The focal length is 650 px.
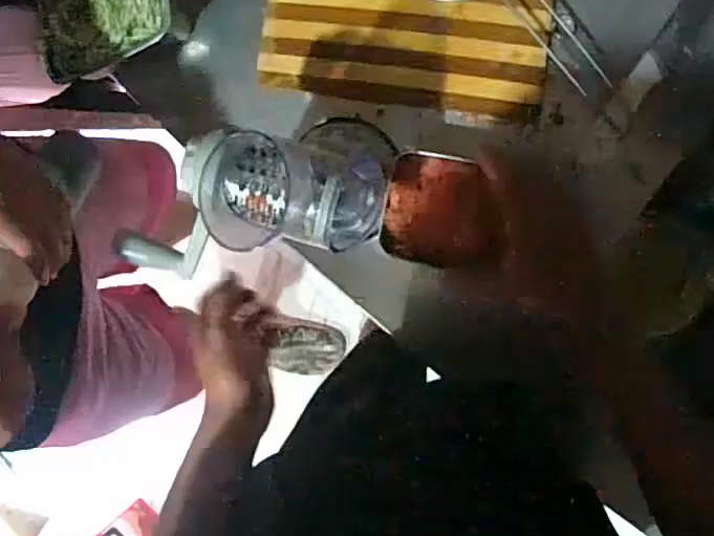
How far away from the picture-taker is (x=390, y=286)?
27.21 inches

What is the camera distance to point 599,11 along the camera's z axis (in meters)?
0.578

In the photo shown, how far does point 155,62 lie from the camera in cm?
71.8

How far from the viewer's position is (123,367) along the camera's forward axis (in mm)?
899

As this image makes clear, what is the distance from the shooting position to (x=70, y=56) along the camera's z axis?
657mm

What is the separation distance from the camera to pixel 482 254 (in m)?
0.583

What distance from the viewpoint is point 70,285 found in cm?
72.7

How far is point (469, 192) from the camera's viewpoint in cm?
57.7

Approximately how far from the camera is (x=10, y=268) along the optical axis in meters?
0.507
